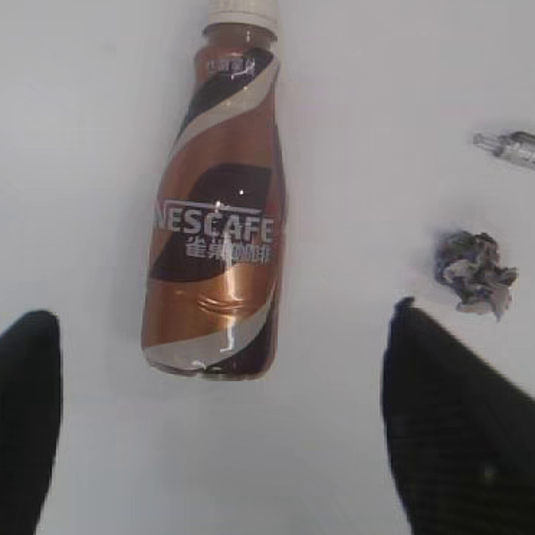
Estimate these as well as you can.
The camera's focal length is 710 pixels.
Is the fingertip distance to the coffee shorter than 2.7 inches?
Nope
